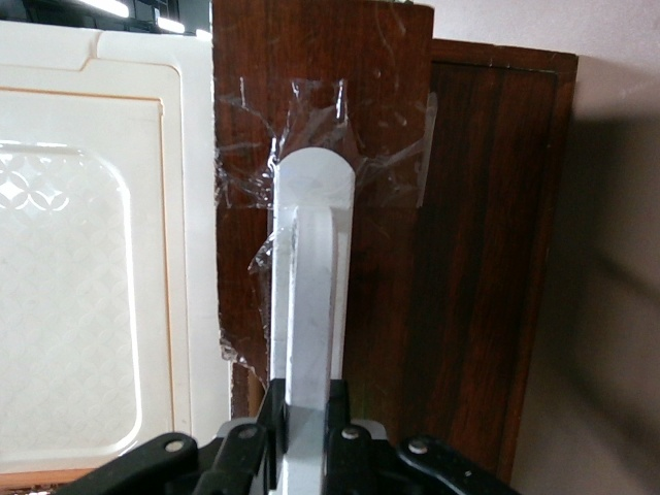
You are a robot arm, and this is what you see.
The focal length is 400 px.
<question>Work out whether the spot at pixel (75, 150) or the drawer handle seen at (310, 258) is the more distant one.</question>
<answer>The spot at pixel (75, 150).</answer>
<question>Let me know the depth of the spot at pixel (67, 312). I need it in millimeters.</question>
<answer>256mm.</answer>
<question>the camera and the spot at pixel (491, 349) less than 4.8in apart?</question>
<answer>Nope.</answer>
